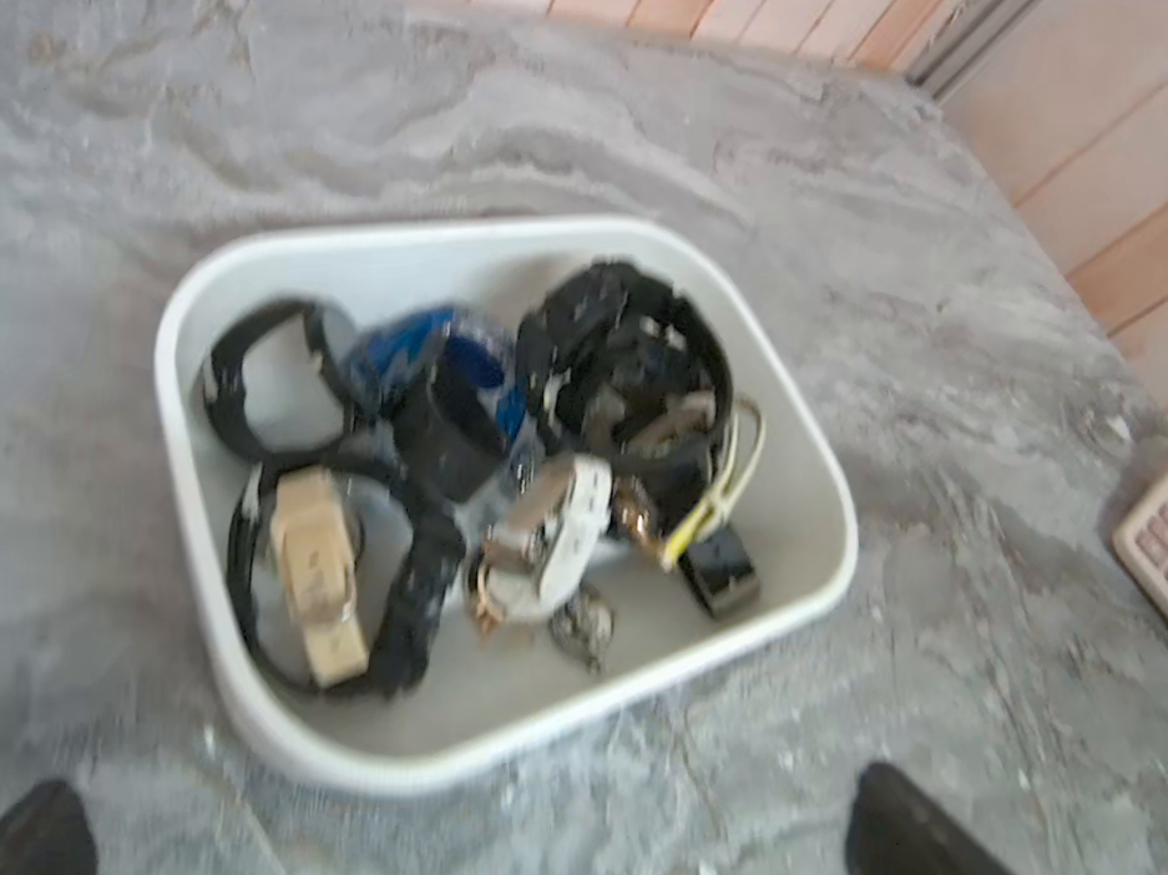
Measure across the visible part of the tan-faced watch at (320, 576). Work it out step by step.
Actual size ≈ 5.6 cm
Edges: (291, 474), (348, 675)
Size in pixels = √((348 - 291)² + (675 - 474)²) = 209 px
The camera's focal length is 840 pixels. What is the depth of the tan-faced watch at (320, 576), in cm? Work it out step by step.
Distance = focal length × actual size / size in pixels = 840 × 5.6 / 209 = 22.5 cm
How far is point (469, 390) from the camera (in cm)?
30.5
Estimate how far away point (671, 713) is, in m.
0.314
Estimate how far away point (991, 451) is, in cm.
48.1
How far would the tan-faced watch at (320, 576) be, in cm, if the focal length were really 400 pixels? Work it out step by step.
Distance = focal length × actual size / size in pixels = 400 × 5.6 / 209 = 10.7 cm
